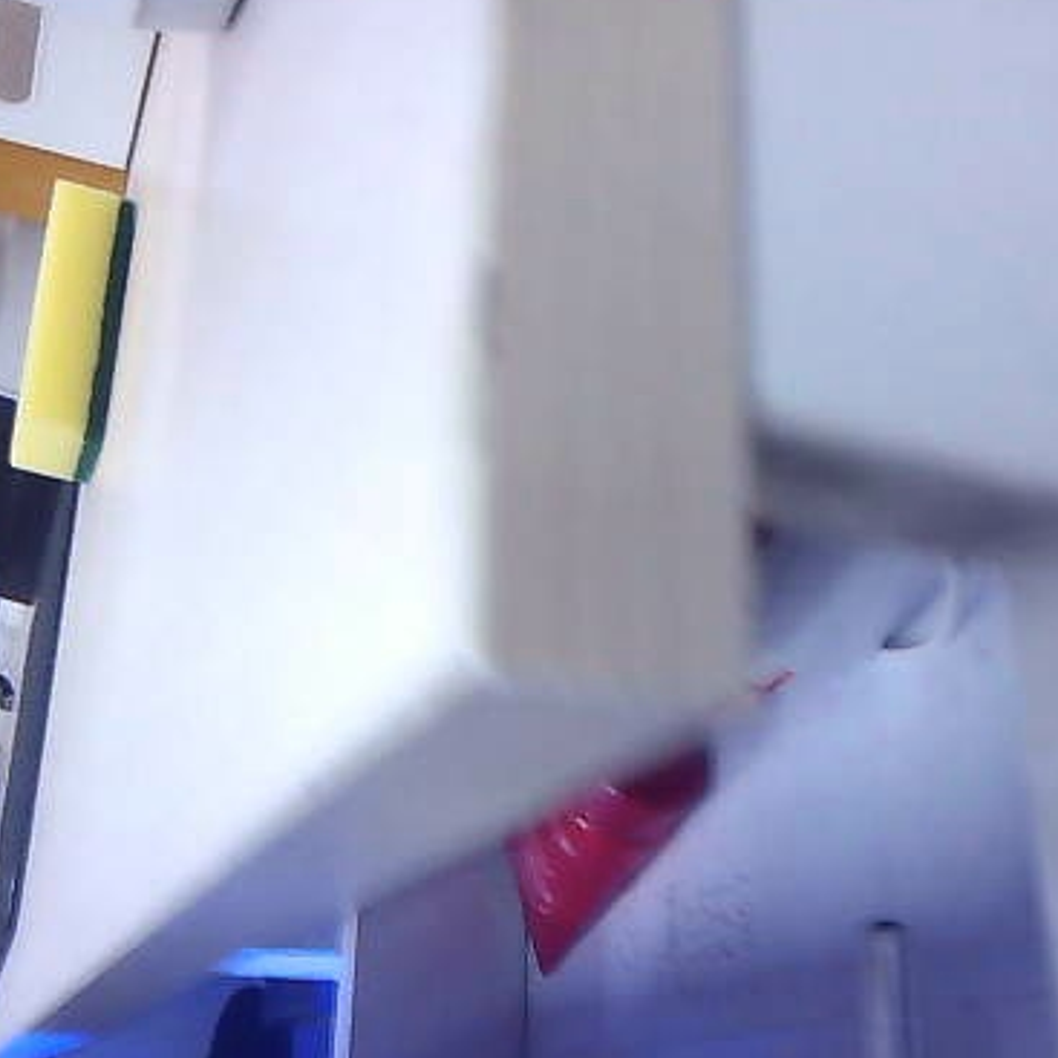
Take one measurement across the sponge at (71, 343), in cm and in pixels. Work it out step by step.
True span ≈ 11.3 cm
Edge pixels: (51, 474), (95, 189)
Apparent span = √((95 - 51)² + (474 - 189)²) = 288 px
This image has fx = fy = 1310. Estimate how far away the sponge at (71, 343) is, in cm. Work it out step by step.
Distance = focal length · true span / apparent span = 1310 · 11.3 / 288 = 51.4 cm
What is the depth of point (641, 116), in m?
0.103
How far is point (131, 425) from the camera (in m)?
0.406
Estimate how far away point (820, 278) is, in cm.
10.8
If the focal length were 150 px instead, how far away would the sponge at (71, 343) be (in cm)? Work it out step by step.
Distance = focal length · true span / apparent span = 150 · 11.3 / 288 = 5.9 cm
